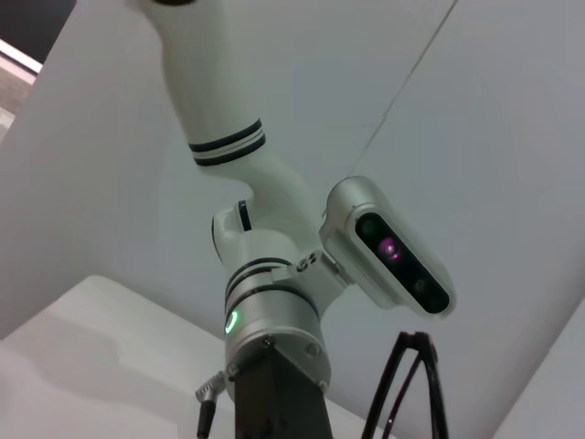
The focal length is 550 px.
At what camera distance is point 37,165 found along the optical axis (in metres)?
0.64

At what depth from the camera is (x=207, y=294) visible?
721mm

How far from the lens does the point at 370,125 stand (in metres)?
0.69

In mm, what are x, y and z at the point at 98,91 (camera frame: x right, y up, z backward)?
(-226, 147, -631)

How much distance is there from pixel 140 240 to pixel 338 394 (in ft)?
1.14

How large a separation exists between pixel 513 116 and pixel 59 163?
555 millimetres

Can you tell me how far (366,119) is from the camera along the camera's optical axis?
69.2 cm

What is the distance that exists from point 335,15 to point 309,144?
15.5 centimetres

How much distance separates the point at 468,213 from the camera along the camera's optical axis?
73.8 cm

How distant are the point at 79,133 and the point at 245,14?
0.23 meters

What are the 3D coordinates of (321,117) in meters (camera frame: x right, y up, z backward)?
(0.028, 0.129, -0.688)

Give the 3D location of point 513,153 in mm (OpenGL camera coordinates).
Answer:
(278, 88, -723)

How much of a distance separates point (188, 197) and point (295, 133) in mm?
154

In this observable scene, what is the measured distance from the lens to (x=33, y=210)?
0.65 m

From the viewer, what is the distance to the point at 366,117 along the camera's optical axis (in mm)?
691

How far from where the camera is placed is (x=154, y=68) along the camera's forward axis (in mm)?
634

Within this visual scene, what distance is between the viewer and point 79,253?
0.67 meters

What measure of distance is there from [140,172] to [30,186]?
0.403 feet
